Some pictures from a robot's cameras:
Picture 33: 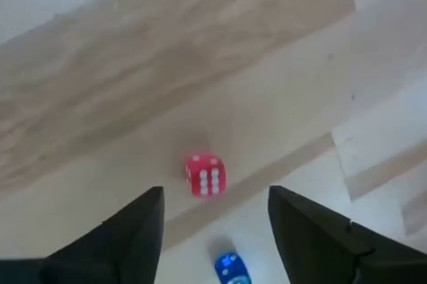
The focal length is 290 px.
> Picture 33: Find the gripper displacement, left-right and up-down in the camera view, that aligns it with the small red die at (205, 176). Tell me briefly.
The move is 0.6 centimeters left and 0.6 centimeters up.
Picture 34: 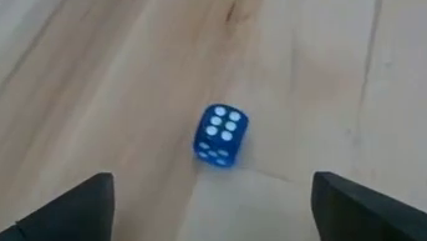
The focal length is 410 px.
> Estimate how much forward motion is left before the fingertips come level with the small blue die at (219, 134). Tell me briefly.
About 1.3 centimeters, forward only.
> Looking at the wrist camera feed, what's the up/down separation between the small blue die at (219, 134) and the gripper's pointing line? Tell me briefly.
Approximately 1.0 centimeters up.
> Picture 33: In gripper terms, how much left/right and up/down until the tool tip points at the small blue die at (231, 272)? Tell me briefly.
Go 0.7 centimeters right and 4.5 centimeters down.
